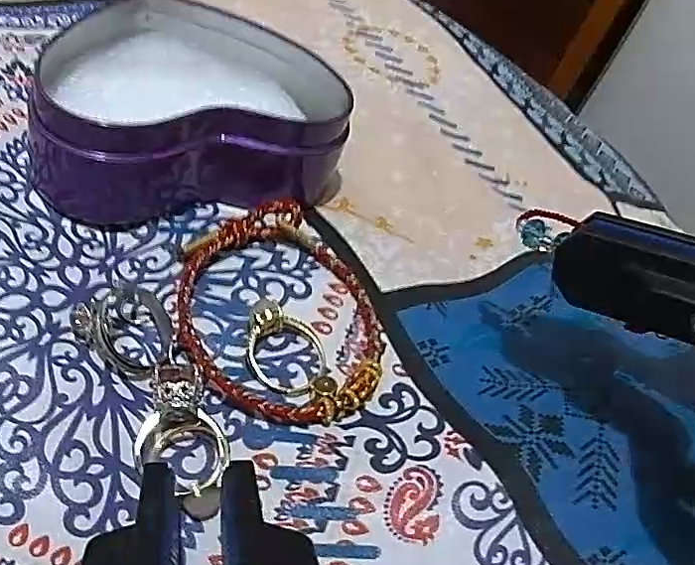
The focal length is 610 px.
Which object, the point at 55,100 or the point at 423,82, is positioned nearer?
the point at 55,100

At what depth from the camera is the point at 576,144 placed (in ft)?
1.048

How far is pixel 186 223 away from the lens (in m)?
0.176

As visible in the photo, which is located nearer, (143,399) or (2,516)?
(2,516)

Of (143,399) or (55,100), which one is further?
(55,100)

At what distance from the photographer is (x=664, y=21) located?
3.265 feet

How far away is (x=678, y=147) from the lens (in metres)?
1.029

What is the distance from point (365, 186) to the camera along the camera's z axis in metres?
0.224

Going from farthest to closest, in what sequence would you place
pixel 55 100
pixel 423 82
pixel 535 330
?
pixel 423 82, pixel 535 330, pixel 55 100

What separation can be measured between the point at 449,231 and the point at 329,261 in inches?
2.45

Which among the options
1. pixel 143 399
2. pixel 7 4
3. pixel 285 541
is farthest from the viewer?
pixel 7 4

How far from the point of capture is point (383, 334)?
16.7cm

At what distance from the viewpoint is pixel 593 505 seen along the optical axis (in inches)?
5.24

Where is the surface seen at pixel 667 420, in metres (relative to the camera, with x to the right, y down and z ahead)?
(0.093, 0.036, 0.154)

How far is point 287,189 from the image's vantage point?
0.624ft

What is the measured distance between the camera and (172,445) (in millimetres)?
131

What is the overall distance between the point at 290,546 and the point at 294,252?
0.334 feet

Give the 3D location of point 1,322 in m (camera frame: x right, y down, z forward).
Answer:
(-0.084, 0.009, 0.131)

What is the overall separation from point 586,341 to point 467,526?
0.077 metres

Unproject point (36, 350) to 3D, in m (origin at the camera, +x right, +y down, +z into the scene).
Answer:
(-0.073, 0.016, 0.131)

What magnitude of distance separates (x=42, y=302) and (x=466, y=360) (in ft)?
0.375

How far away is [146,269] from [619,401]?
5.41 inches

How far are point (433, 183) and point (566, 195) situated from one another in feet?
0.243
